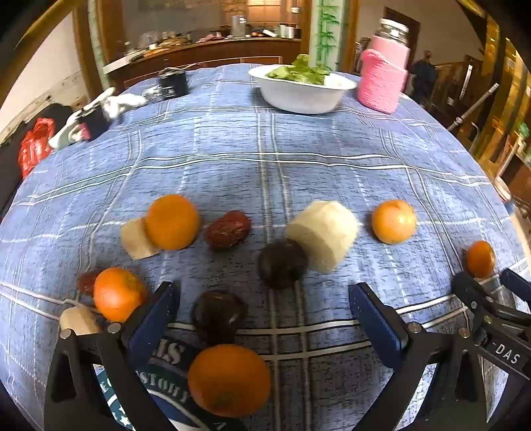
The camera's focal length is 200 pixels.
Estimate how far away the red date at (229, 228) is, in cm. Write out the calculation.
Physical span ≈ 2.9 cm
Endpoints: (208, 243), (247, 217)
Apparent span = √((247 - 208)² + (243 - 217)²) = 47 px
Distance = focal length × physical span / apparent span = 200 × 2.9 / 47 = 12.3 cm
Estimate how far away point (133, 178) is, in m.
0.17
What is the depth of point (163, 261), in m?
0.12
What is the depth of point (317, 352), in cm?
8.8
